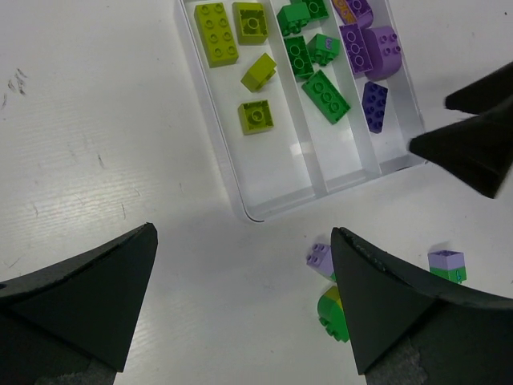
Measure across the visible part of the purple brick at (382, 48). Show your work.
Physical size ≈ 6.2 cm
Edges: (380, 27), (385, 78)
Size in pixels = √((385 - 380)² + (78 - 27)²) = 51 px
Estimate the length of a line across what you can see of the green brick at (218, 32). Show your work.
Physical size ≈ 3.5 cm
Edges: (201, 38), (231, 29)
Size in pixels = √((231 - 201)² + (38 - 29)²) = 31 px
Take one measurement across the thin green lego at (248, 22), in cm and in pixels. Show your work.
Physical size ≈ 3.7 cm
Edges: (236, 25), (266, 20)
Size in pixels = √((266 - 236)² + (25 - 20)²) = 30 px
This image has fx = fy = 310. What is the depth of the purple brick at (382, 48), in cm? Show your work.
Distance from the camera = focal length × physical size / size in pixels = 310 × 6.2 / 51 = 37.7 cm
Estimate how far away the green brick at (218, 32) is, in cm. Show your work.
Distance from the camera = focal length × physical size / size in pixels = 310 × 3.5 / 31 = 35.0 cm
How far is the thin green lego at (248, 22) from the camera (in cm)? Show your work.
Distance from the camera = focal length × physical size / size in pixels = 310 × 3.7 / 30 = 38.2 cm
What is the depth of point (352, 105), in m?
0.401
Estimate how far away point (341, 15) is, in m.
0.413
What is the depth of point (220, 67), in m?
0.366
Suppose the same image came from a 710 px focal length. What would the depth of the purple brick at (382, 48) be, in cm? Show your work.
Distance from the camera = focal length × physical size / size in pixels = 710 × 6.2 / 51 = 86.3 cm
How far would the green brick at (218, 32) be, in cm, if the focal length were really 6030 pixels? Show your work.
Distance from the camera = focal length × physical size / size in pixels = 6030 × 3.5 / 31 = 680.8 cm
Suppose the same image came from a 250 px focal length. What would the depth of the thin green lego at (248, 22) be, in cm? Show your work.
Distance from the camera = focal length × physical size / size in pixels = 250 × 3.7 / 30 = 30.8 cm
